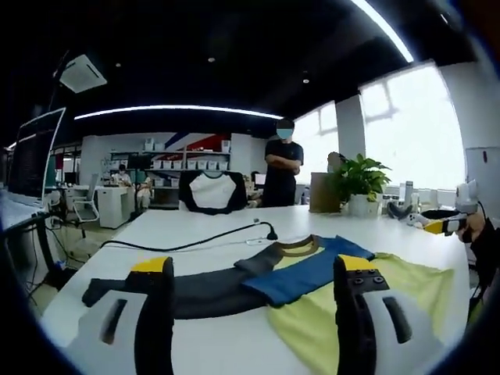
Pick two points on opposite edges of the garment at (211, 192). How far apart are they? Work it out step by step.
Real size ≈ 46.0 cm
Opposite edges: (178, 191), (246, 194)
Size in pixels = √((246 - 178)² + (194 - 191)²) = 68 px
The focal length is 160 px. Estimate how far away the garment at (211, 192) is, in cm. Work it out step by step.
Distance = focal length · real size / size in pixels = 160 · 46.0 / 68 = 108.2 cm
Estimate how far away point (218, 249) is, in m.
0.417
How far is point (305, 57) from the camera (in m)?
1.836
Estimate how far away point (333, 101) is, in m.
2.848
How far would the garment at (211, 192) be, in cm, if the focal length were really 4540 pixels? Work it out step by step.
Distance = focal length · real size / size in pixels = 4540 · 46.0 / 68 = 3071.2 cm
